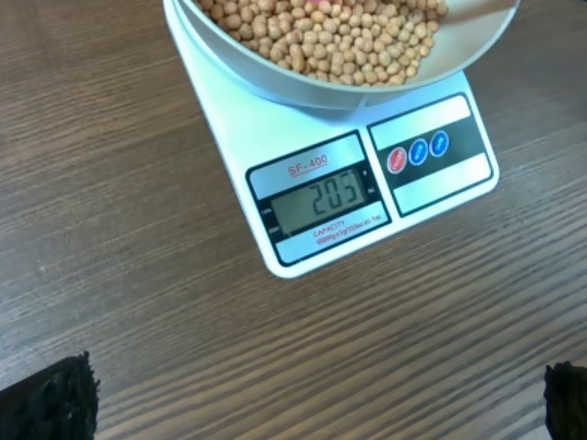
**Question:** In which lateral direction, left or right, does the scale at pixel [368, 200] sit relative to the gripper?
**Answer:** Pretty sure it's right.

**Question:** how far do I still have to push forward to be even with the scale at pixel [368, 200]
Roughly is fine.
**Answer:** The scale at pixel [368, 200]: 18 cm.

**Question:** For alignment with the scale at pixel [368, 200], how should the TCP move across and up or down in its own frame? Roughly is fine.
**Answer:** You'd move 2 cm right and 4 cm down.

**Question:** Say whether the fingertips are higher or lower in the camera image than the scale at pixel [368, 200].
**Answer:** In the camera image, the fingertips appear lower than the scale at pixel [368, 200].

